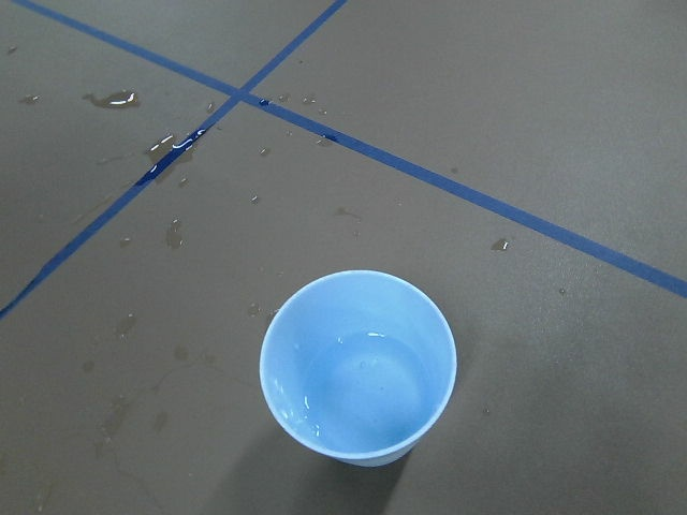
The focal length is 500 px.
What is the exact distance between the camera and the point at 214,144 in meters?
0.383

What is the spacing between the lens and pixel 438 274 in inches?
11.87

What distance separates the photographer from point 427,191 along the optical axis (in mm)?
334

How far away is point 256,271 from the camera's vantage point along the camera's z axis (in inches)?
12.55

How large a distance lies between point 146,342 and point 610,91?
1.190 feet

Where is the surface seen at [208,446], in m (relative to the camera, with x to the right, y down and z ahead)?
(-0.072, 0.103, 0.266)

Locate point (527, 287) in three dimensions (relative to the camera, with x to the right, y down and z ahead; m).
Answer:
(0.108, 0.018, 0.290)

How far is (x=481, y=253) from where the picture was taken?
305 millimetres

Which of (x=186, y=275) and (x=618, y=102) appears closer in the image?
(x=186, y=275)

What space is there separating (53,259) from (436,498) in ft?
0.960

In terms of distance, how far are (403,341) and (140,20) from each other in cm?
43.0

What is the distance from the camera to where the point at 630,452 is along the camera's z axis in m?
0.239

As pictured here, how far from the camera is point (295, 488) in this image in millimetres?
250

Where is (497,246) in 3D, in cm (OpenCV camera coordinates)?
(9.5, -0.6, 30.6)

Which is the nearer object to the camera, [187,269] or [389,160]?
[187,269]

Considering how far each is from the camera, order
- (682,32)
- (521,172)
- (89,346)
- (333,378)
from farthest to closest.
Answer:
(682,32)
(521,172)
(89,346)
(333,378)

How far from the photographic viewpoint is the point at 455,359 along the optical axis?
186mm

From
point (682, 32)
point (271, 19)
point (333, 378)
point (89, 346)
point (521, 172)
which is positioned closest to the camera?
point (333, 378)

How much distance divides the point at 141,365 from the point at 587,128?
33.3 centimetres

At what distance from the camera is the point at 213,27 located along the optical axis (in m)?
0.464

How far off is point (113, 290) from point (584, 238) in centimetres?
30.0

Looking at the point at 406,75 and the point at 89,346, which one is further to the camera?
the point at 406,75

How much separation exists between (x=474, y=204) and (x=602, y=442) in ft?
0.509
